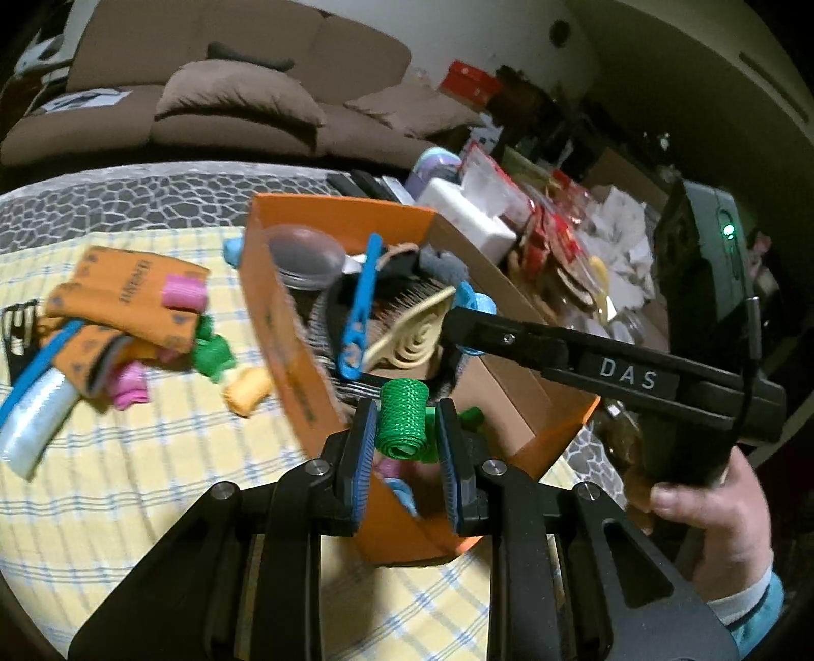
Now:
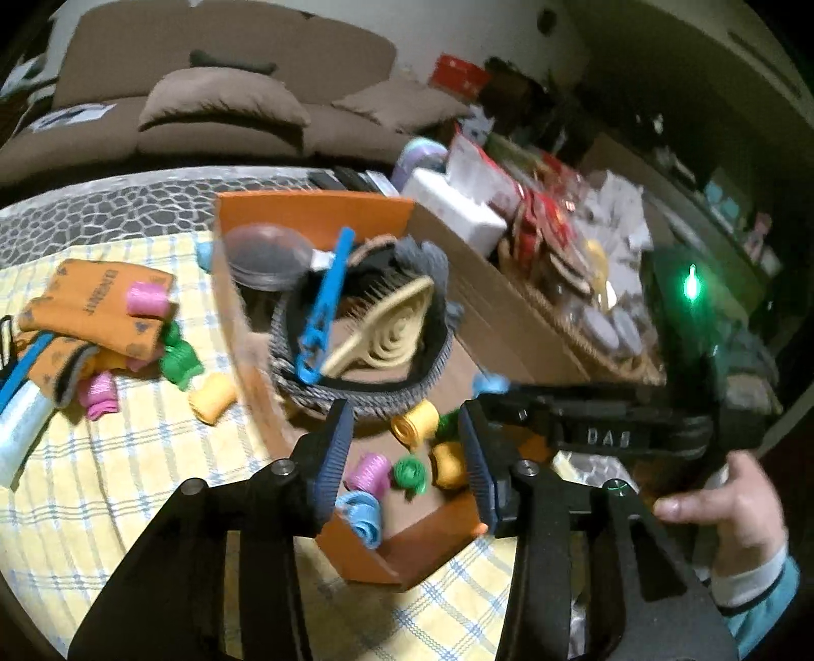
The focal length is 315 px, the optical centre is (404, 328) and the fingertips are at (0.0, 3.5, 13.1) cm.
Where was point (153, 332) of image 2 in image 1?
[190, 325]
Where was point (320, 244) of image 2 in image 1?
[350, 249]
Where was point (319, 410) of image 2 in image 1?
[355, 405]
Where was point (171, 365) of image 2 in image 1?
[205, 357]
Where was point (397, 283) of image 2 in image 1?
[425, 291]
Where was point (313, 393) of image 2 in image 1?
[353, 389]
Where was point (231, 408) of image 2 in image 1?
[265, 401]
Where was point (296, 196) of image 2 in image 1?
[328, 200]
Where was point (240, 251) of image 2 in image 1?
[277, 250]
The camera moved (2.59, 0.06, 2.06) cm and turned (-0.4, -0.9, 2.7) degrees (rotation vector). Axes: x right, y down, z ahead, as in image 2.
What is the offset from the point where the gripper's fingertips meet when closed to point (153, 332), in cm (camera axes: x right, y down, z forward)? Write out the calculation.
Same point in image 1: (190, 325)
Lens distortion: too large to triangulate
Depth ≈ 16.4 cm
Right of the camera ≈ -17.1 cm
Down from the camera ≈ 0.3 cm
Offset = (right, down, depth) − fingertips = (-17.1, 0.3, 16.4) − (0.0, 3.5, 13.1) = (-17.1, -3.2, 3.3) cm
Between the fingers? no
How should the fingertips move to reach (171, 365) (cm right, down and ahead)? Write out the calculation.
Same point in image 1: (205, 357)
Lens distortion: too large to triangulate
Depth ≈ 17.9 cm
Right of the camera ≈ -16.7 cm
Down from the camera ≈ 2.6 cm
Offset = (right, down, depth) − fingertips = (-16.7, 2.6, 17.9) − (0.0, 3.5, 13.1) = (-16.7, -0.9, 4.8) cm
Between the fingers? no
